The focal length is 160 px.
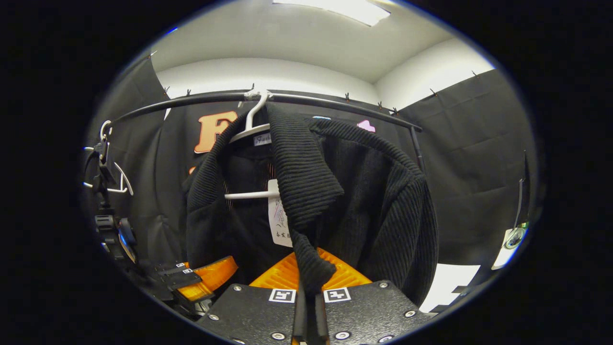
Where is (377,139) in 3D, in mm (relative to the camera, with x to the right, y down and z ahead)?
(63, -38, 126)

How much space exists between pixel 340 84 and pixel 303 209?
9.242 ft

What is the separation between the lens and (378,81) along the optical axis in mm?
2240

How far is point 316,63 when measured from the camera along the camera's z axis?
2.032 metres

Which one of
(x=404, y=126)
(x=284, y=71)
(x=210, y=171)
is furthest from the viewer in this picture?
(x=284, y=71)

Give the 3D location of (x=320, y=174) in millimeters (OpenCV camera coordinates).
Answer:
(9, -2, 116)

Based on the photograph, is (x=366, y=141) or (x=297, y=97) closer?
(x=366, y=141)

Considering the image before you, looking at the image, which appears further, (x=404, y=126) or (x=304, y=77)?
(x=304, y=77)

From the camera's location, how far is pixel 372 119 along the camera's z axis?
1.072 m

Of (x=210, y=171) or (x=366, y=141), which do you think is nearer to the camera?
(x=366, y=141)

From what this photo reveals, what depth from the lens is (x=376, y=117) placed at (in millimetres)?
274

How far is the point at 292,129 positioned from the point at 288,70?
2.562 meters

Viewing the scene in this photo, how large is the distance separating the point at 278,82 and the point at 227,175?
225.7 centimetres

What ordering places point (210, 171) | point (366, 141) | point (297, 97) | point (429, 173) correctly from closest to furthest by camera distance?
point (366, 141), point (210, 171), point (297, 97), point (429, 173)

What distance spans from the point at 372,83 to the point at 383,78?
0.376 metres

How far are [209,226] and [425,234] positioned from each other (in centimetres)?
23.3

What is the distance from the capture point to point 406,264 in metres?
0.080

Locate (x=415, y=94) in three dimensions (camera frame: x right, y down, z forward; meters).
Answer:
(1.627, -1.391, 1.541)

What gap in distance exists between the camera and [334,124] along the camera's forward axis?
0.145 meters

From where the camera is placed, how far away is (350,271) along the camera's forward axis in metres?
0.084

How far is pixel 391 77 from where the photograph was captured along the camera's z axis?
191.3 centimetres

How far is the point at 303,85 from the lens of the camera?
1937 millimetres

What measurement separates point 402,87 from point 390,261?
2842 millimetres
